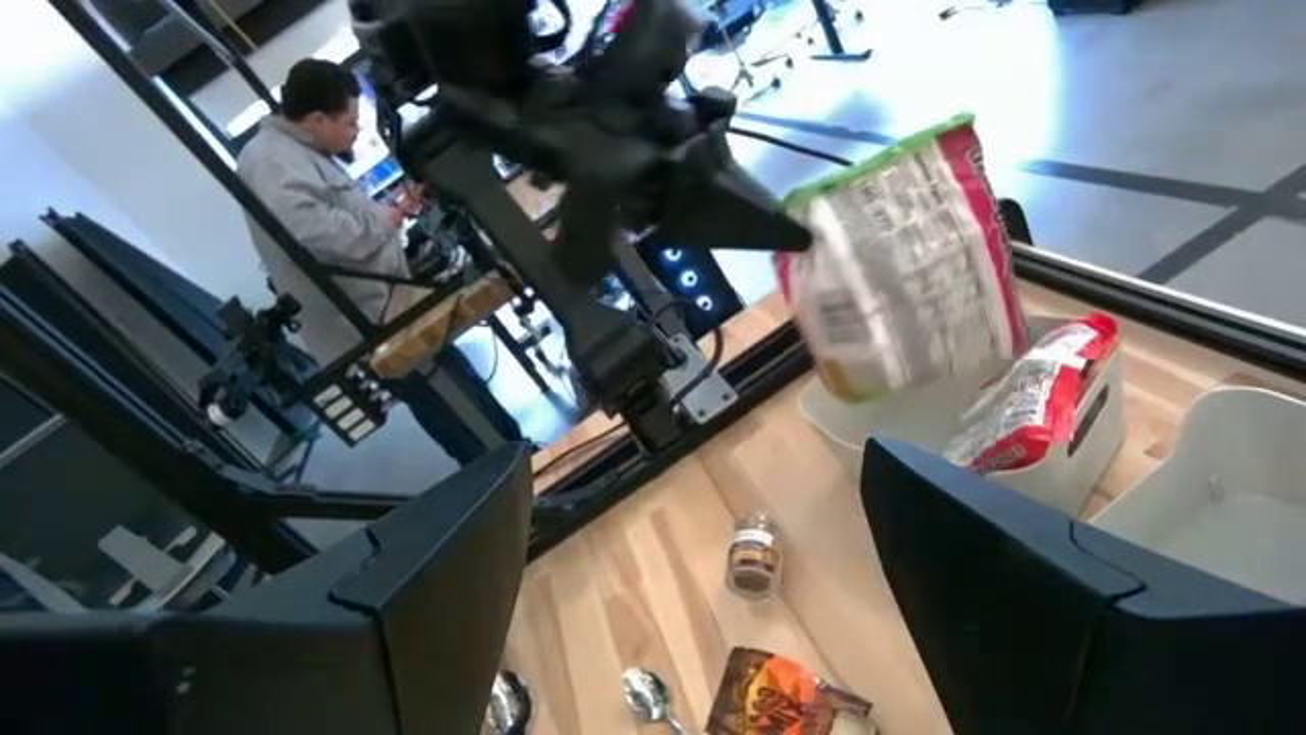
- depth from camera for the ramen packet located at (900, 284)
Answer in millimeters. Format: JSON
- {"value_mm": 326}
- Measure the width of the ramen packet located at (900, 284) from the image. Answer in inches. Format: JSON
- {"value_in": 4.3}
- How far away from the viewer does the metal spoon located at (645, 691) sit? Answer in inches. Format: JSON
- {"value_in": 19.0}
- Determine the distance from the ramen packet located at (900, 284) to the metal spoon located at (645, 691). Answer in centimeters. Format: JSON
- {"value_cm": 34.3}
